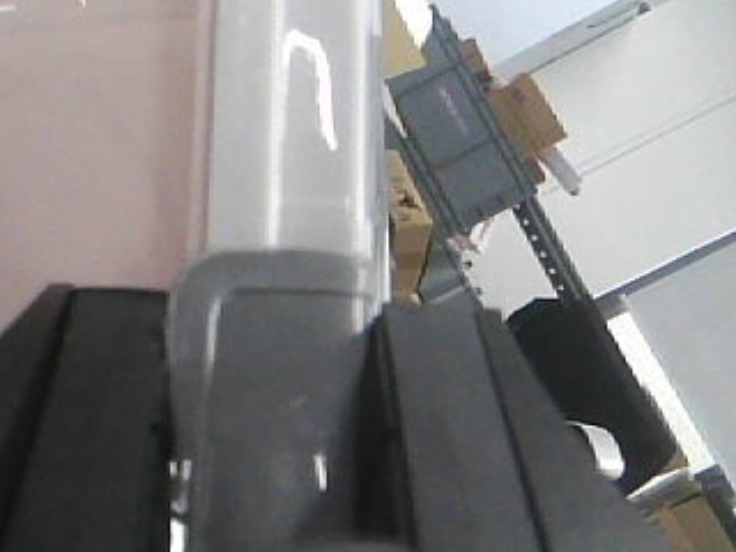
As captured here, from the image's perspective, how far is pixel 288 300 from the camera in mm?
106

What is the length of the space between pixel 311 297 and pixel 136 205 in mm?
46

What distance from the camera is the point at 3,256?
14.8 centimetres

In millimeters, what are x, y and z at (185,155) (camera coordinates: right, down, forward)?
(-24, -15, 145)

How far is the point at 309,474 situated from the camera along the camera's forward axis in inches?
3.96

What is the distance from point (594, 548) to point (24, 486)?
0.131 feet

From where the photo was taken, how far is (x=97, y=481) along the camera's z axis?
84 mm

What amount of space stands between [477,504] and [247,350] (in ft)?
0.091

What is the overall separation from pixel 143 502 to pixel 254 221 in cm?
3.4

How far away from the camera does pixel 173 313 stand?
10.4 cm

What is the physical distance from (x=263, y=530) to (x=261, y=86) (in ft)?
0.144

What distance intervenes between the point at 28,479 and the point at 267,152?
43 millimetres

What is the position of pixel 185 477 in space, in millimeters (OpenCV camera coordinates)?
(-16, 17, 99)

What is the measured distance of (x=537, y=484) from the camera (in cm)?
8.8

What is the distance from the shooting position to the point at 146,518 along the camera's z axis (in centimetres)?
8.2

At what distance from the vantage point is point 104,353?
9.9 centimetres

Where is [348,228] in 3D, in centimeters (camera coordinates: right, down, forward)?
(-0.2, -0.5, 11.1)

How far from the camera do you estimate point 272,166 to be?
0.369 ft
